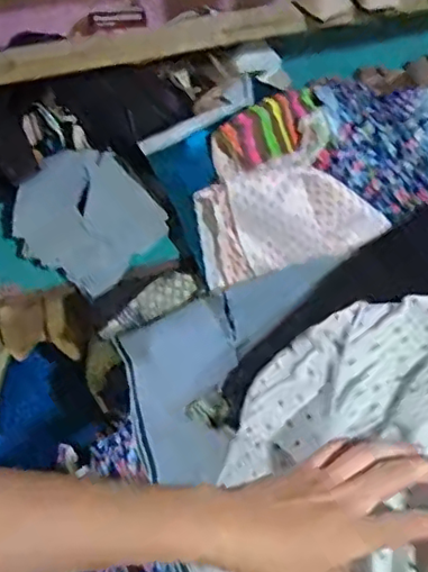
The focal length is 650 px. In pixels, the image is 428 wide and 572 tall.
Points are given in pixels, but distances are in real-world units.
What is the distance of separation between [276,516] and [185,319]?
46.9 centimetres

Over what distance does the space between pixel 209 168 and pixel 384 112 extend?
226mm

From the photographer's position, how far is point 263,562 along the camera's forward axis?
0.415 meters

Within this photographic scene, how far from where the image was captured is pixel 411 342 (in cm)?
69.2

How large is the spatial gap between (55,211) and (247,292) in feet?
0.887

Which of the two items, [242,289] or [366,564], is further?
[242,289]

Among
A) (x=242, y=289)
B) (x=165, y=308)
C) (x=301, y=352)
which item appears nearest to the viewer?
(x=301, y=352)

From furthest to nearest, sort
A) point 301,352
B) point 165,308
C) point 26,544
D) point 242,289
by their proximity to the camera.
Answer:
point 165,308 → point 242,289 → point 301,352 → point 26,544

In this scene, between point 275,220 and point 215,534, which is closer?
point 215,534

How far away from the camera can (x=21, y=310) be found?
118.0 centimetres

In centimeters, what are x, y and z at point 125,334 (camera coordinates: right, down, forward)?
(-12.5, 6.6, 92.8)

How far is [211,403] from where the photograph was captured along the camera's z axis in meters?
0.806

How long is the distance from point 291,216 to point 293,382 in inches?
7.56

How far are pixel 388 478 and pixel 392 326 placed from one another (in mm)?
286

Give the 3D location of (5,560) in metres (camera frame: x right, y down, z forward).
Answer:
(-0.119, 0.155, 0.387)

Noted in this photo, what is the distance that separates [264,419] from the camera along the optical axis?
71.1 centimetres

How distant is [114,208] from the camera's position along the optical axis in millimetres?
839

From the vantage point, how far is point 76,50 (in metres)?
0.710

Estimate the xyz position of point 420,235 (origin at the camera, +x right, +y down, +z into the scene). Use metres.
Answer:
(0.254, -0.064, 0.815)

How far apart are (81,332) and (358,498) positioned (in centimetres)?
84.5

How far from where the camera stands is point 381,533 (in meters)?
0.419

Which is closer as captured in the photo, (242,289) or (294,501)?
(294,501)

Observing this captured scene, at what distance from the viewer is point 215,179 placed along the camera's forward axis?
779 millimetres
